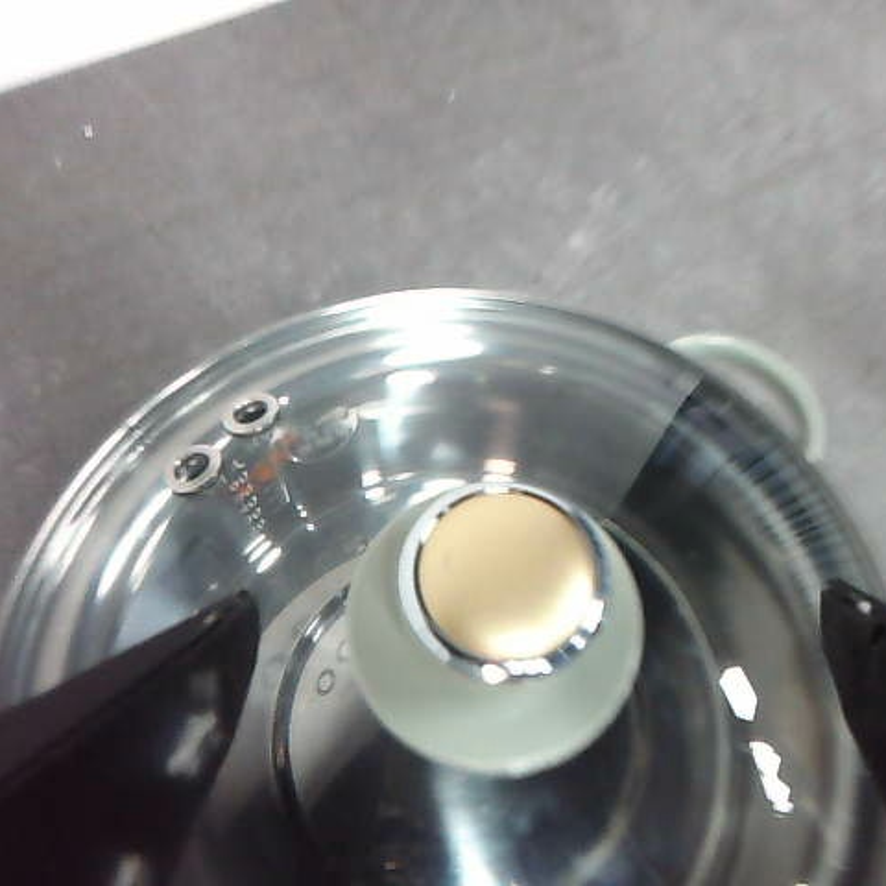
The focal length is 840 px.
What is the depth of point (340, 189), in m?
0.500
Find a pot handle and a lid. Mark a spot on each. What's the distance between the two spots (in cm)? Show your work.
Pot handle: pixel (718, 351), depth ≈ 31.9 cm
Lid: pixel (534, 558), depth ≈ 19.0 cm
Gap in the image plane ≈ 9.2 cm
Depth gap = 31.9 - 19.0 = 12.9 cm
Straight-line distance = √(gap in the image plane² + depth gap²) = √(9.2² + 12.9²) = 15.8 cm
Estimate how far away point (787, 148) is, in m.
0.566
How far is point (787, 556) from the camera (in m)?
0.278
